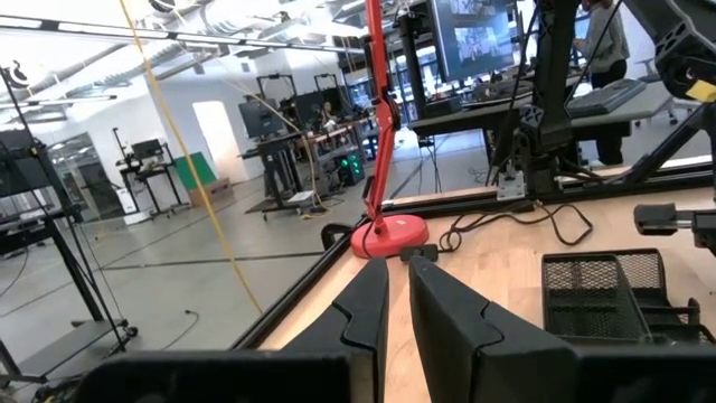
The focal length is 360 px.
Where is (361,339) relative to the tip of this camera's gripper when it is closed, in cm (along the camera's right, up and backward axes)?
(-1.0, -0.3, 4.9)

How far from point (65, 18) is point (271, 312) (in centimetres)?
393.1

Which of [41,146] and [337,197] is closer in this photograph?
[41,146]

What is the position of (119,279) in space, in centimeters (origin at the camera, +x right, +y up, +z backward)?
(-247.1, -75.4, -367.3)

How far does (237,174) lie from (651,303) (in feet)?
19.21

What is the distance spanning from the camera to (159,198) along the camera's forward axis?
5.71 m

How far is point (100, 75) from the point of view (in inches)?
194.37

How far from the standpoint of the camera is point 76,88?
4.90 meters

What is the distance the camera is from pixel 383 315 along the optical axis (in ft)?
0.25

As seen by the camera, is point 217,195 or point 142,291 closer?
point 142,291

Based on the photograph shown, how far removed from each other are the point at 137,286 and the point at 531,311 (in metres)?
3.78

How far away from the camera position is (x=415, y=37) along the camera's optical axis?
53.36 inches

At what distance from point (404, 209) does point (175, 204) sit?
5.90m

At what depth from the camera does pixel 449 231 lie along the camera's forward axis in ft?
2.13

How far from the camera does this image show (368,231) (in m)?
0.68

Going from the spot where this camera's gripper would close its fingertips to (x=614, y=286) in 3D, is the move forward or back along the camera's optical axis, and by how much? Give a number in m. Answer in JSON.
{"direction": "forward", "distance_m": 0.234}

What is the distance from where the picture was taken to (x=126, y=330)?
2458 mm

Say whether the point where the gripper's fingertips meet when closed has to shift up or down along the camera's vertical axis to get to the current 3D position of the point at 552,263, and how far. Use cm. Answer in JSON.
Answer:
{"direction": "down", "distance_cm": 3.7}

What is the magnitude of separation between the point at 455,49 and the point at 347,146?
12.771ft

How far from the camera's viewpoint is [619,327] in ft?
1.07

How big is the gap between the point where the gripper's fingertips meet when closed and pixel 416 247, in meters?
0.48

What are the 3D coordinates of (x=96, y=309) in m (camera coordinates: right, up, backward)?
(-1.837, -0.723, -2.495)

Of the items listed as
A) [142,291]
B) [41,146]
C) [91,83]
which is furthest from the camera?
[91,83]

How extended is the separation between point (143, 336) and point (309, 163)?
9.355ft

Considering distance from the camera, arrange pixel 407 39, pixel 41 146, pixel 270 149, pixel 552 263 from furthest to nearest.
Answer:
pixel 270 149 → pixel 41 146 → pixel 407 39 → pixel 552 263

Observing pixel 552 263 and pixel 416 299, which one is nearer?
pixel 416 299

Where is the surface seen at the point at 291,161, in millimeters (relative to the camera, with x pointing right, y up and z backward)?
(-874, 551, -4574)
